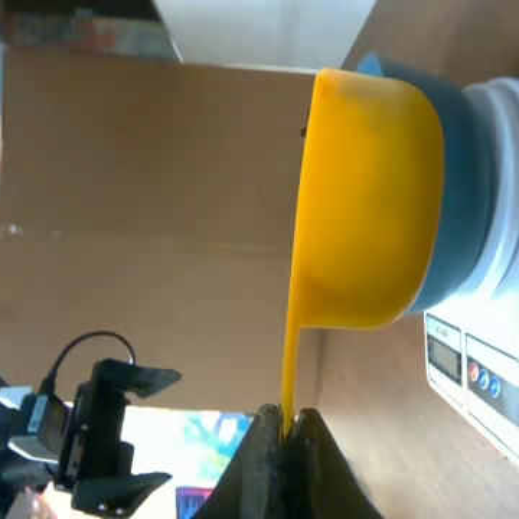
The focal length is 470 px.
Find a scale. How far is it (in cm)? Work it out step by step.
Position in the image: (493, 323)
Edges: (483, 433), (512, 79)
Apparent size = √((512 - 483)² + (433 - 79)²) = 355 px
True size ≈ 21.6 cm
Distance = focal length × true size / apparent size = 470 × 21.6 / 355 = 28.6 cm
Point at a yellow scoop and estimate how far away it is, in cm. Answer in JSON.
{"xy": [372, 175], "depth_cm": 10.2}
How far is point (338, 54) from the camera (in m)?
0.972
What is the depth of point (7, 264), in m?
1.071
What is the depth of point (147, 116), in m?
1.073
